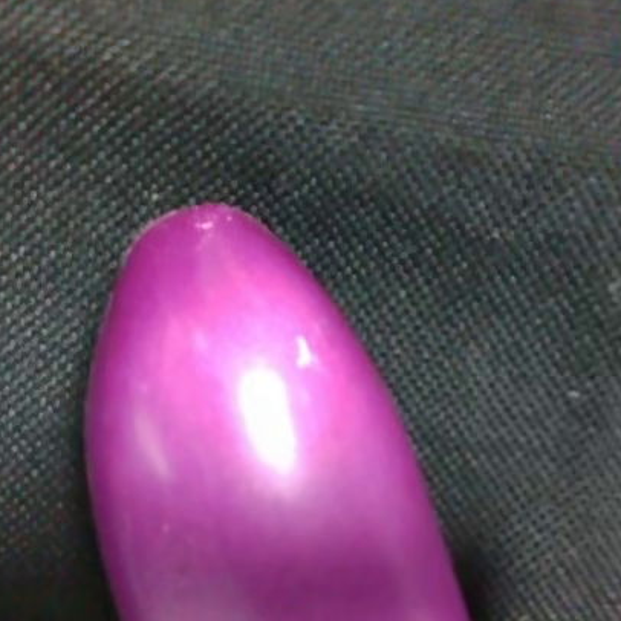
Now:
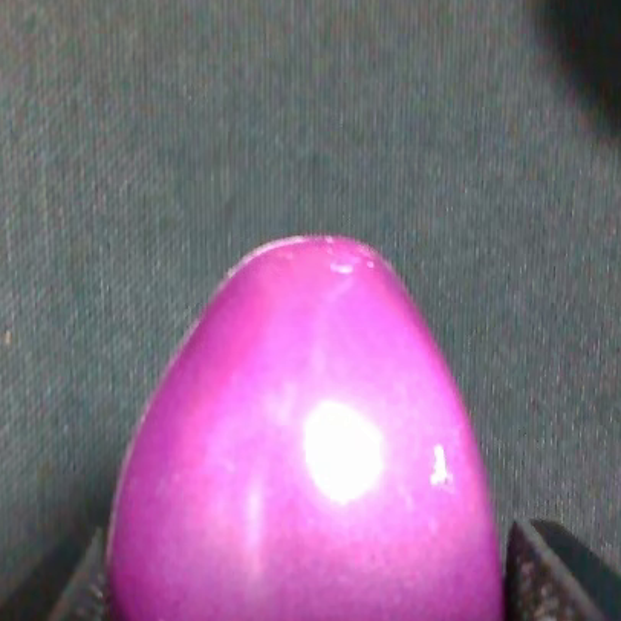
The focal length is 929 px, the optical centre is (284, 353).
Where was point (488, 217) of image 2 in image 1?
out of view
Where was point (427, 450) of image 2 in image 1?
moved
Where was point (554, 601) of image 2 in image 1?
on the gripper
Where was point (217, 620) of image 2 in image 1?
moved
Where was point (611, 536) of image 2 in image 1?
out of view
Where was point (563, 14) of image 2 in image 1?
out of view
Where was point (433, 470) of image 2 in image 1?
moved
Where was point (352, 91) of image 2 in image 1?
out of view
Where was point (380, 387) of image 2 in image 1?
moved
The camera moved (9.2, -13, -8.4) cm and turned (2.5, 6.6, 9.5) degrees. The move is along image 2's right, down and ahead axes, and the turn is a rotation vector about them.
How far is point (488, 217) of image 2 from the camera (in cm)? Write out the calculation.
Same point in image 1: out of view, so can't triangulate
Estimated depth: about 24.7 cm
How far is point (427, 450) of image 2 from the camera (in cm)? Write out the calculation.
Same point in image 1: it moved, so can't triangulate
Estimated depth: about 10.3 cm
